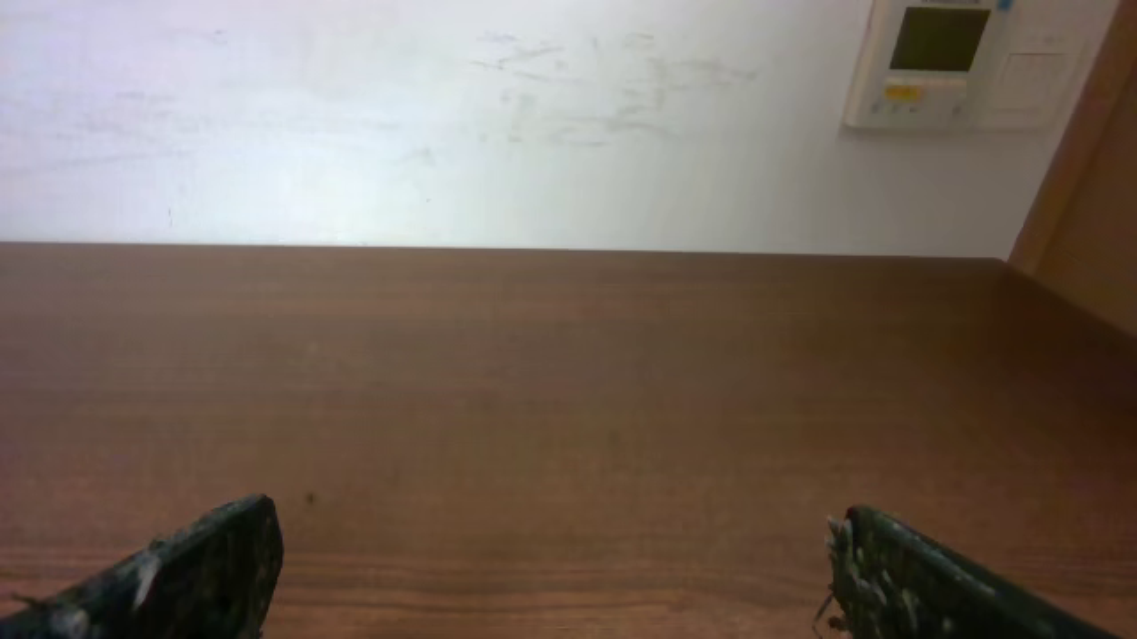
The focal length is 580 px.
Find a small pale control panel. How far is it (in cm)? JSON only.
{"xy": [938, 64], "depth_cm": 54.2}
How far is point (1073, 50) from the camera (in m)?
0.546
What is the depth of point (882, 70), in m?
0.542
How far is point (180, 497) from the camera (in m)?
0.311
